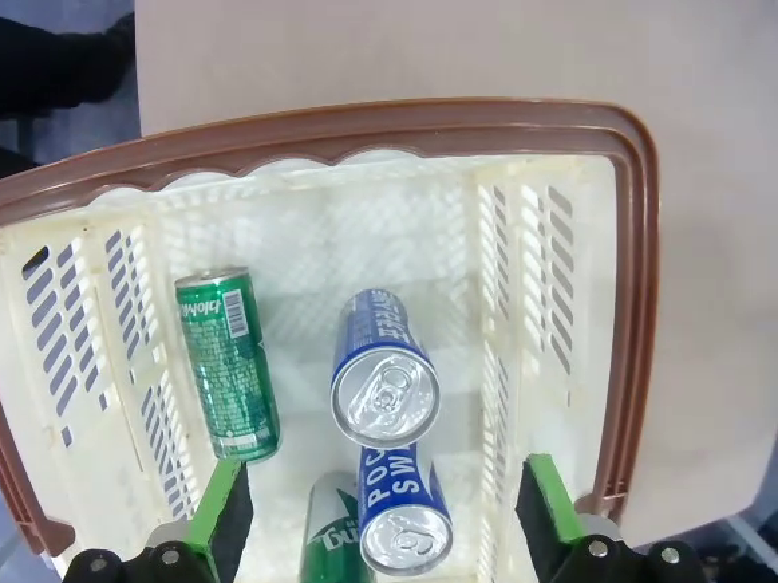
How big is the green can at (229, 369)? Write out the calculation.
Actual size ≈ 13.0 cm
Edges: (210, 271), (248, 461)
Size in the image = √((248 - 210)² + (461 - 271)²) = 194 px
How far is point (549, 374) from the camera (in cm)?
21.6
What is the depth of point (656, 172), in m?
0.12
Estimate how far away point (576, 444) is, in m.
0.18
